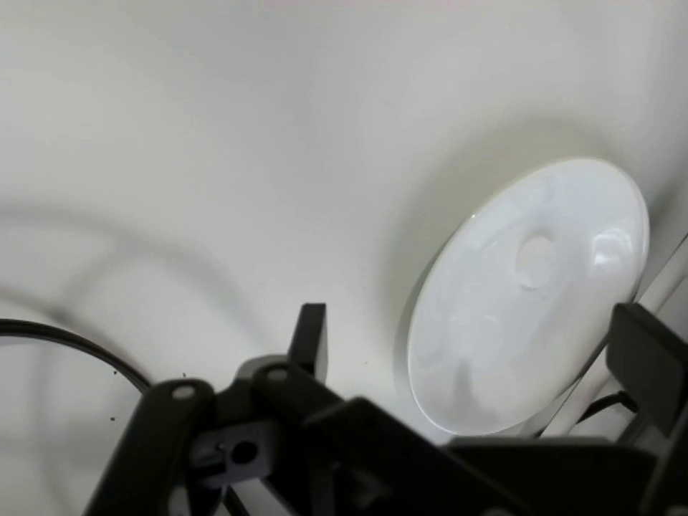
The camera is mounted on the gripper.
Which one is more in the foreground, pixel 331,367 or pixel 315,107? Pretty sure it's pixel 315,107.
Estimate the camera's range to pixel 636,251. About 30.7 centimeters.
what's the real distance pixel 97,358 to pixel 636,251 I get 29.1 centimeters.
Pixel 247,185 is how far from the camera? About 21.2 centimeters from the camera.
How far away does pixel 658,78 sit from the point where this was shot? The depth is 27.9 centimeters.
